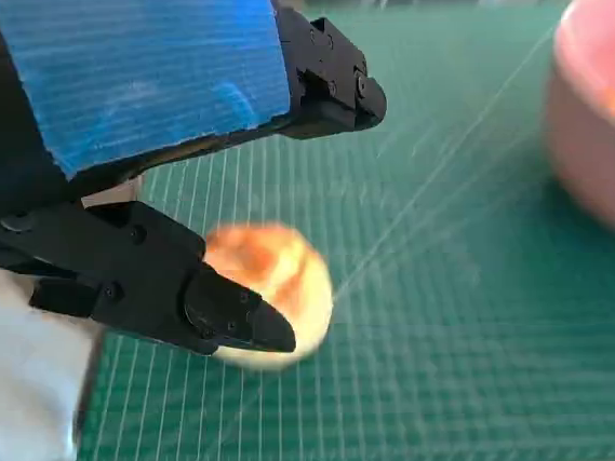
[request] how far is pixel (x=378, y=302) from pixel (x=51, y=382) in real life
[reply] 7.2 in
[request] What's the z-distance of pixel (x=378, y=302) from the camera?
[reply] 9.8 in
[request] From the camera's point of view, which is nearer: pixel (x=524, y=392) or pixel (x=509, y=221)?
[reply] pixel (x=524, y=392)
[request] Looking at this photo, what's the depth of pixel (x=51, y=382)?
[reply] 8.5 in
